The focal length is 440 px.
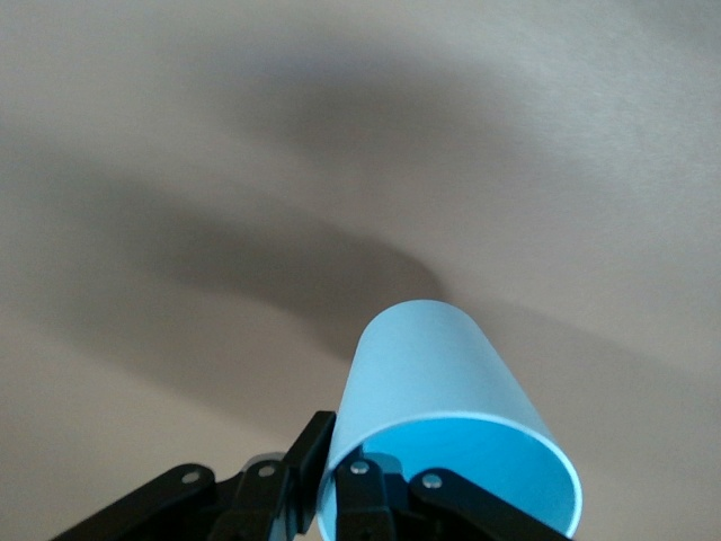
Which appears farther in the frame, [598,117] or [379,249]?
[379,249]

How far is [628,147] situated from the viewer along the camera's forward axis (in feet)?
0.634

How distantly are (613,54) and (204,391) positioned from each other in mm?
300

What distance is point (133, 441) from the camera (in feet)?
1.095

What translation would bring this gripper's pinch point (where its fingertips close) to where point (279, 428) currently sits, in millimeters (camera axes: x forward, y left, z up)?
(136, 47, -48)

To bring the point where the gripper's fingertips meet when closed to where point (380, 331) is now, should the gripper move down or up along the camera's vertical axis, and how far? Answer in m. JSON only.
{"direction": "up", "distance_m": 0.035}

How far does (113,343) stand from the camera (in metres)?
0.298

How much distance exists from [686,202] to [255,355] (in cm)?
24.7

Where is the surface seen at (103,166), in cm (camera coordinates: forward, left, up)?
(24.7, 14.8, 6.0)

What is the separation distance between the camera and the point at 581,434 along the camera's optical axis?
0.256m

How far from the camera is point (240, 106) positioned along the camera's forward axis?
219 mm

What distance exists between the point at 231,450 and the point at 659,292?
0.290 meters

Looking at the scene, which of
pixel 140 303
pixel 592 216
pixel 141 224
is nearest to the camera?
pixel 592 216

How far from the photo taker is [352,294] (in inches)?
9.82

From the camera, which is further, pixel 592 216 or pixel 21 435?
pixel 21 435

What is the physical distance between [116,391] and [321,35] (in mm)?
280

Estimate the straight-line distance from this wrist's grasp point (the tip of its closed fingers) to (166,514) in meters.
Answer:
0.074

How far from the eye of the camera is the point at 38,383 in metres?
0.328

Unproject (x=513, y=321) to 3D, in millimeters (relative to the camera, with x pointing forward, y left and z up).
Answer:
(236, -81, -27)

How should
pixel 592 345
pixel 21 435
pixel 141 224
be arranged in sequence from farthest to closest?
pixel 21 435 → pixel 141 224 → pixel 592 345

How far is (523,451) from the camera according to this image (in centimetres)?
16.0

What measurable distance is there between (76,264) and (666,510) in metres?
0.400

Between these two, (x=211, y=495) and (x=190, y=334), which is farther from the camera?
(x=190, y=334)

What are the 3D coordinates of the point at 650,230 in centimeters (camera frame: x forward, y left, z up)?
(20.5, -13.6, 2.0)

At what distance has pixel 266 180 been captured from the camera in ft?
0.761

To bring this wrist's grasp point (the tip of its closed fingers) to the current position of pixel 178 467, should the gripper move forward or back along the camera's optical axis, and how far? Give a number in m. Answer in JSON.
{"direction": "back", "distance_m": 0.048}

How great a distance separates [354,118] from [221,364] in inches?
7.04
